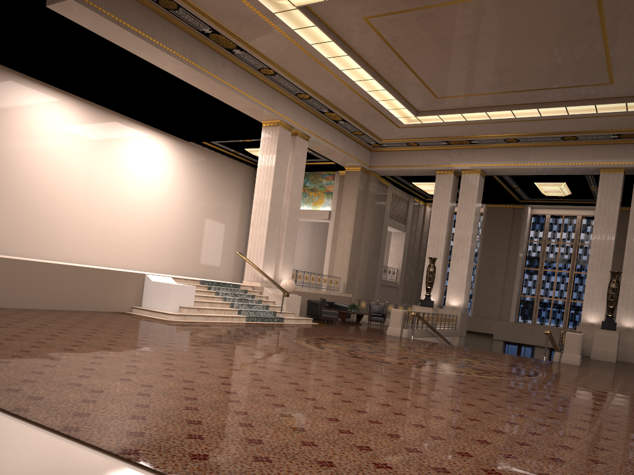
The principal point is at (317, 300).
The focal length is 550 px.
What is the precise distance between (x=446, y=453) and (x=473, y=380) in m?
4.55

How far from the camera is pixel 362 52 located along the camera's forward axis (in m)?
14.3

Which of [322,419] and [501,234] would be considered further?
[501,234]

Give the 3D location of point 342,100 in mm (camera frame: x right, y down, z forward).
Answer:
(815, -6495, 17737)

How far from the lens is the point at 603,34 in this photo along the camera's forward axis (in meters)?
12.0

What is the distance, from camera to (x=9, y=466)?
2.83 m

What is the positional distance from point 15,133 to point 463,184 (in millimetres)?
15283

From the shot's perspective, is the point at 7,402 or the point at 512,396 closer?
the point at 7,402

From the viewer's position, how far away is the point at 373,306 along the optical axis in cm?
2137

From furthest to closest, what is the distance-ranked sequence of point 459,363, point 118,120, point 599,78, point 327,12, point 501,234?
1. point 501,234
2. point 118,120
3. point 599,78
4. point 327,12
5. point 459,363

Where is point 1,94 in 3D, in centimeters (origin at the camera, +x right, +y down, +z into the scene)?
(-904, -588, 1563)

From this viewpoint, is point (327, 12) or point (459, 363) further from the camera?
point (327, 12)

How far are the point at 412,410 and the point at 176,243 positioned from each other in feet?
59.1

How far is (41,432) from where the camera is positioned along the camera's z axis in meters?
3.45

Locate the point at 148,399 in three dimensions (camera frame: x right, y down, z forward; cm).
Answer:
(-141, 83, 457)

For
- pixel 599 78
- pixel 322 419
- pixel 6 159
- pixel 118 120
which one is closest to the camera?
pixel 322 419

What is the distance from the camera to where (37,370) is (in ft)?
16.9

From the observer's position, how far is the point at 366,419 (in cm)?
484

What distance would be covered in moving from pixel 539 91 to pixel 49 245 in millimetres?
15505

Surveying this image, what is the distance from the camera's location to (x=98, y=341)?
7626mm

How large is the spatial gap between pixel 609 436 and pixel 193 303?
10.2 meters

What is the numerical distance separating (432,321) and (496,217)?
36.1ft

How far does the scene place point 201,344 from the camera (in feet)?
28.3
